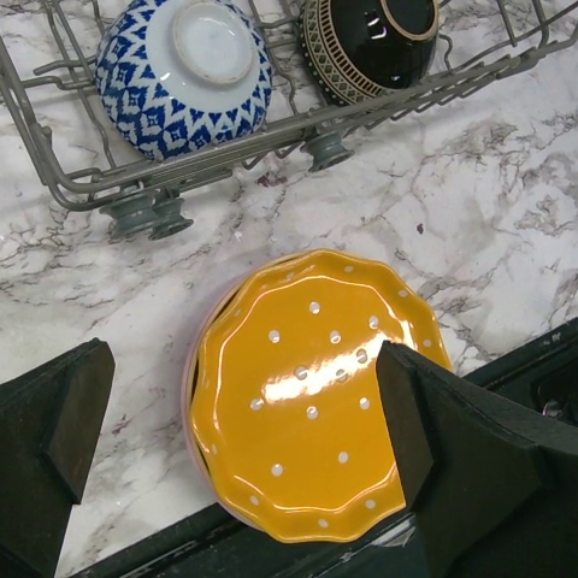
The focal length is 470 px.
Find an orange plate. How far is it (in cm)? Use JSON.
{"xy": [289, 428], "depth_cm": 32.1}
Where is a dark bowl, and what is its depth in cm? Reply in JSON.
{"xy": [366, 47], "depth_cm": 32.6}
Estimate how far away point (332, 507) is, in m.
0.329
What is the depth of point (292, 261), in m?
0.313
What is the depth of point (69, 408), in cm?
11.9
